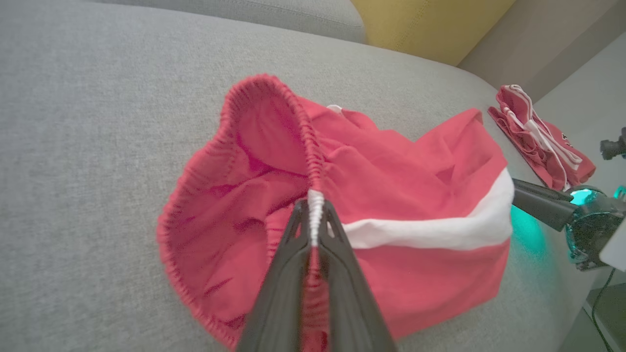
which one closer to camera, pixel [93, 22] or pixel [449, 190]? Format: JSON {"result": "pixel [449, 190]"}
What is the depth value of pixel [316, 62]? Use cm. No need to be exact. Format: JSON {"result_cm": 28}
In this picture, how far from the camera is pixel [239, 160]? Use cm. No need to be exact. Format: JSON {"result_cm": 12}
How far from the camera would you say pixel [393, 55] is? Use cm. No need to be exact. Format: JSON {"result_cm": 40}
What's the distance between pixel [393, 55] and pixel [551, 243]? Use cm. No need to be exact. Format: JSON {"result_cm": 35}
